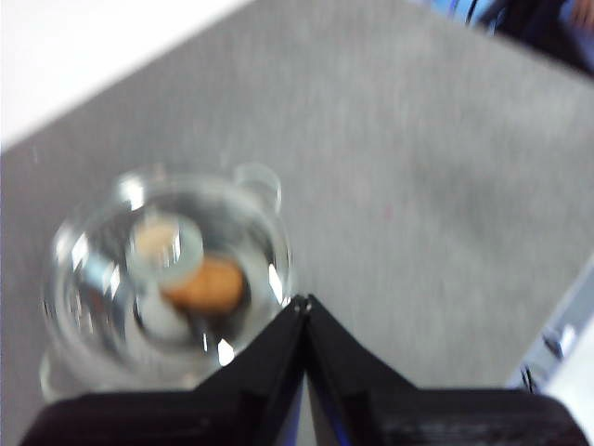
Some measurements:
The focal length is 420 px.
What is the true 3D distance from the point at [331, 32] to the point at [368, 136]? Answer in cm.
Approximately 25.5 cm
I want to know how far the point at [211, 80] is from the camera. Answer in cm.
Approximately 73.8 cm
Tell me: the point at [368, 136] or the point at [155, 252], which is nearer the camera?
The point at [155, 252]
